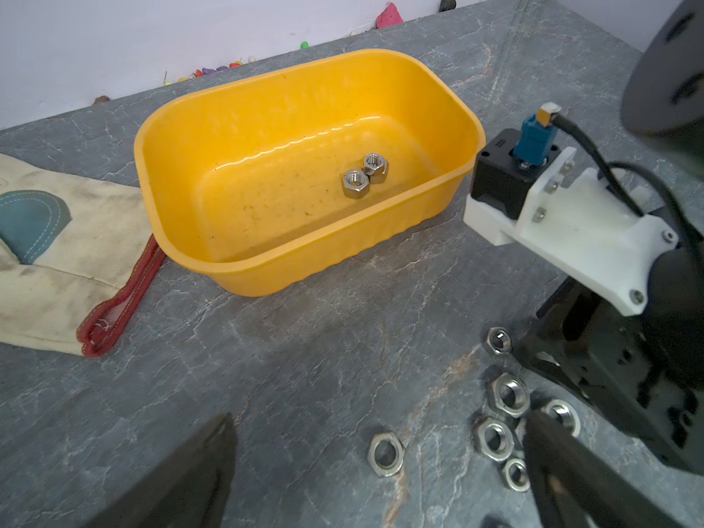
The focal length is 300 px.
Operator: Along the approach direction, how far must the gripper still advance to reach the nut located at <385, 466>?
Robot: Roughly 4.7 cm.
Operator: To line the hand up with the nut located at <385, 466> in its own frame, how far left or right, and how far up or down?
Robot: Right 0.6 cm; down 10.1 cm.
